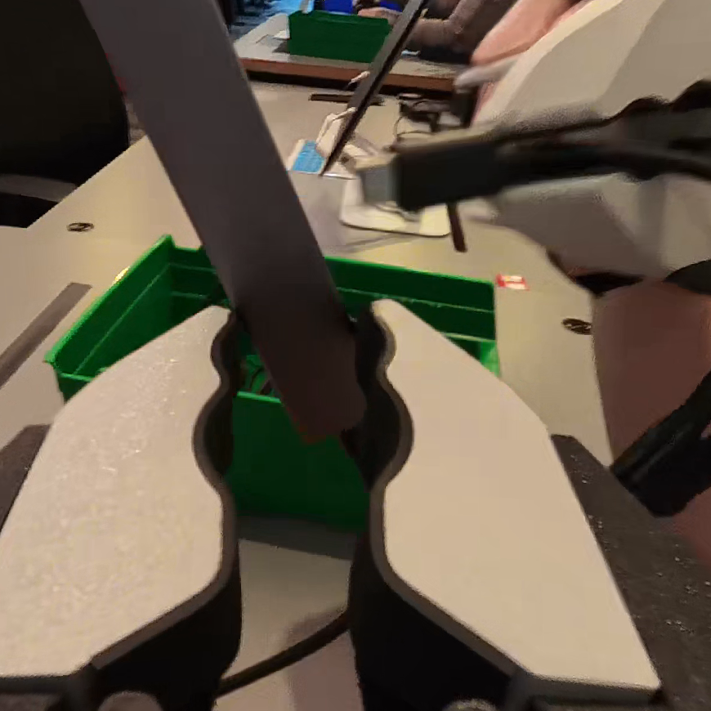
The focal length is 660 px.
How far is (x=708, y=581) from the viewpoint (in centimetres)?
7.6

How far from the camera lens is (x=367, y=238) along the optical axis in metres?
0.96

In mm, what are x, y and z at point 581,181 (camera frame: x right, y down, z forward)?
(42, -33, 130)

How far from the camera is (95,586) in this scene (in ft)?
0.23

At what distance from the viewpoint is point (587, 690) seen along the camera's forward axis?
0.06 m

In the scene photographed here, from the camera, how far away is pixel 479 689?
0.07 metres

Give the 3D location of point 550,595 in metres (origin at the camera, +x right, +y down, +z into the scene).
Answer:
(0.020, 0.026, 0.073)

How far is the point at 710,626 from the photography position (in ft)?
0.23

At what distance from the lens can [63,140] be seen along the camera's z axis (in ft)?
4.52

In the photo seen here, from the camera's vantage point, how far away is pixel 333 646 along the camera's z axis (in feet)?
1.18

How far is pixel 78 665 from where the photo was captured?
61 millimetres
